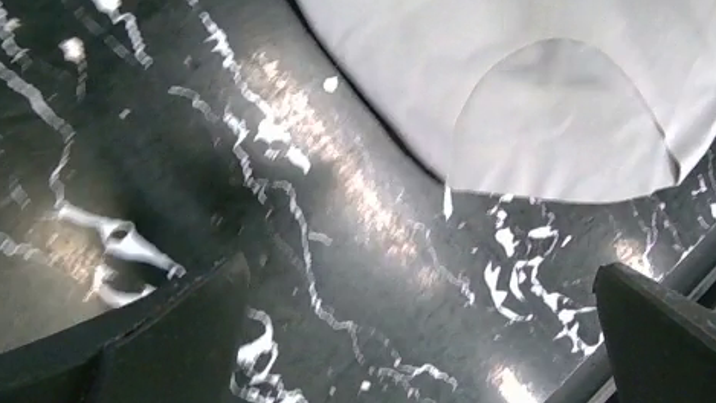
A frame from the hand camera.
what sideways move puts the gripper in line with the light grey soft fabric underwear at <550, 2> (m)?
0.055 m right

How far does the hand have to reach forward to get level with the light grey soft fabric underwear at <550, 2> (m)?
about 0.165 m

